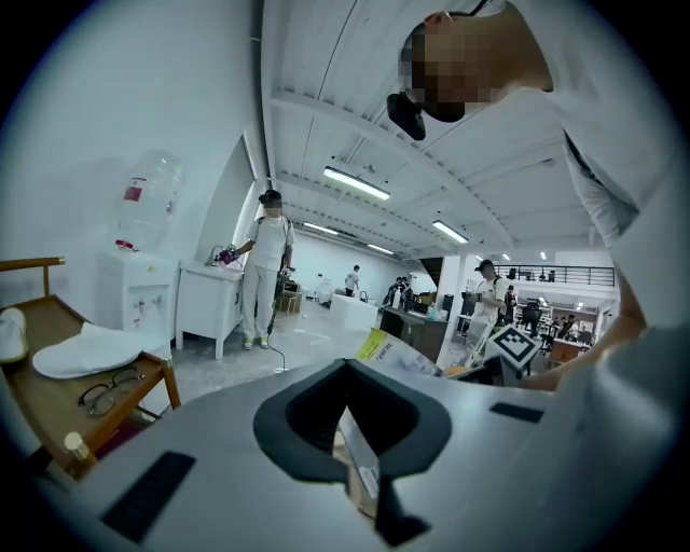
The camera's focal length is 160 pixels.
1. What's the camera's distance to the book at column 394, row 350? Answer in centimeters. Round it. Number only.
27
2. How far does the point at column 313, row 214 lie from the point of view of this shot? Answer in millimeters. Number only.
4819
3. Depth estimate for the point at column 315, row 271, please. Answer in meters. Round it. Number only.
5.06
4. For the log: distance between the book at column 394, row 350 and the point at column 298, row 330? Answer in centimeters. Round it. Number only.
262
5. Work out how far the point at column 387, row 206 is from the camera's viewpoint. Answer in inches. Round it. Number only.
144
